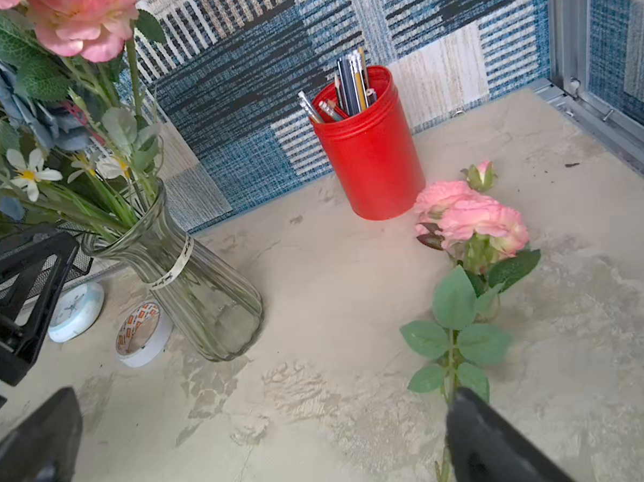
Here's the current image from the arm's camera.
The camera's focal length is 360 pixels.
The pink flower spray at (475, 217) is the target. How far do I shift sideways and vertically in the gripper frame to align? 18.8cm right, 7.5cm down
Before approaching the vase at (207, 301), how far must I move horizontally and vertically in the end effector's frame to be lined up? 7.9cm left, 17.9cm down
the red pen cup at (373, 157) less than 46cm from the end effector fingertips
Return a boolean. True
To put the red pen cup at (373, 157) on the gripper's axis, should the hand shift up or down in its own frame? Down
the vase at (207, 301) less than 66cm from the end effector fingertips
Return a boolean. True
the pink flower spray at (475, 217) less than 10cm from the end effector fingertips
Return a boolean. False
